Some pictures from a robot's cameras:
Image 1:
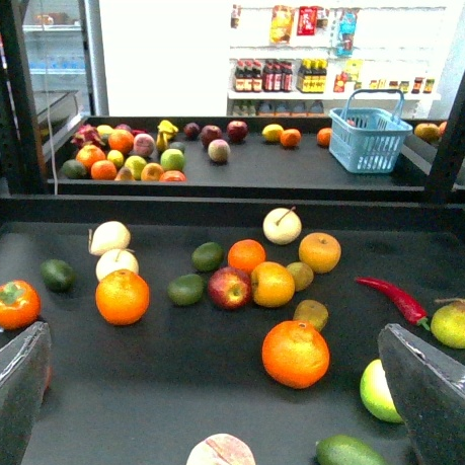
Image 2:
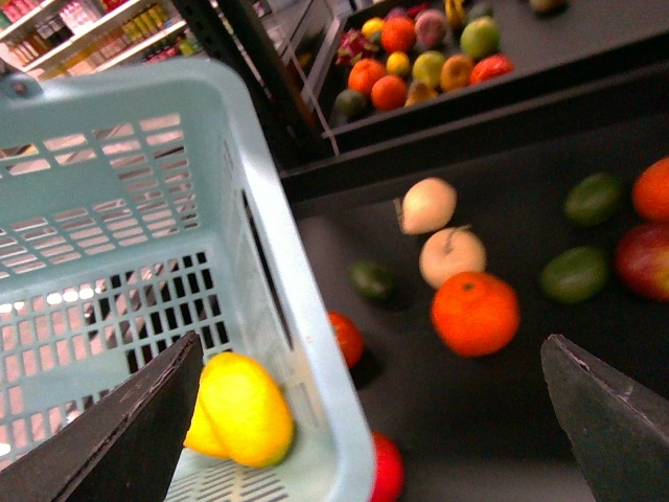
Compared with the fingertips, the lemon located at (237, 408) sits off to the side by 7.4 cm to the left.
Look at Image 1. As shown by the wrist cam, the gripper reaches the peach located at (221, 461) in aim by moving down.
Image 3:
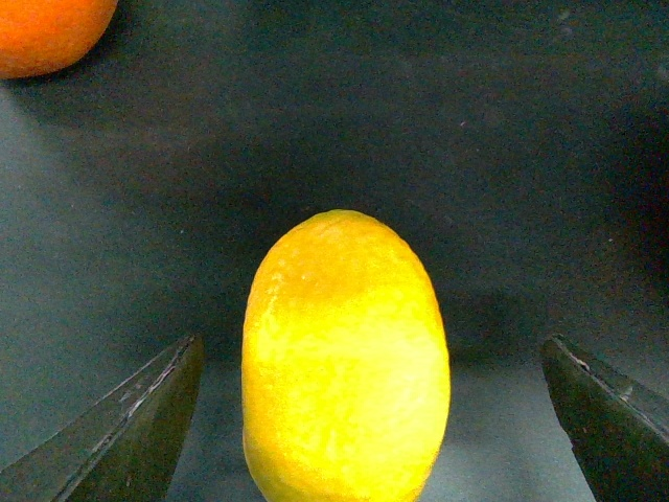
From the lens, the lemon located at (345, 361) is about 8.3 cm away.
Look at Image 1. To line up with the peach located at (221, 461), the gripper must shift right.
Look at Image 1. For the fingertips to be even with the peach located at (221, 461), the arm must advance 19.8 cm.
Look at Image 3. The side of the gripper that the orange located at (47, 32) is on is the left.
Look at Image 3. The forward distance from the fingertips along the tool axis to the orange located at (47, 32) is 9.2 cm.
